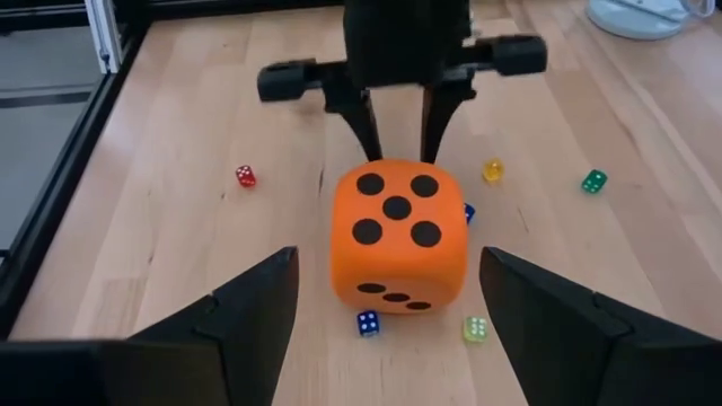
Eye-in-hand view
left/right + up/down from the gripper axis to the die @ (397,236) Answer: 9 millimeters right / 30 millimeters down
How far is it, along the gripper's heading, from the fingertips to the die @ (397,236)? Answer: ~81 millimeters
